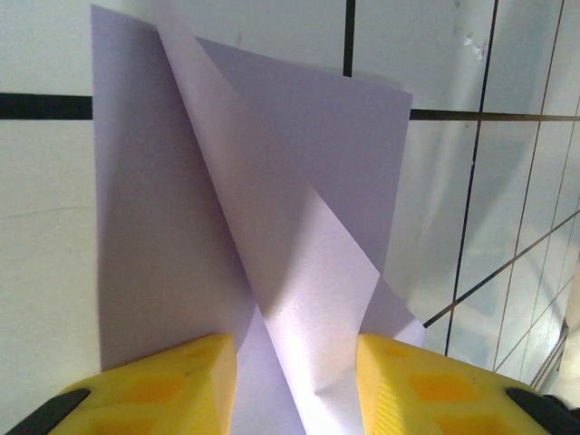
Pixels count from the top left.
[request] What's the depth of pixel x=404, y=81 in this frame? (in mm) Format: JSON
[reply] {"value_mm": 123}
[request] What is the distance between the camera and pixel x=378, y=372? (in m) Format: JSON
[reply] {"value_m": 0.072}
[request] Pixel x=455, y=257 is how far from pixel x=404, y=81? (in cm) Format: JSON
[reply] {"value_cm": 10.3}
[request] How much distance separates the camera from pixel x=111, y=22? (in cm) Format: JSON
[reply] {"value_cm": 6.1}
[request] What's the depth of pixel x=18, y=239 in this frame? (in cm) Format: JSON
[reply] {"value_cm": 5.9}
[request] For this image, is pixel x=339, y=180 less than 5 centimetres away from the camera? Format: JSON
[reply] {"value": false}
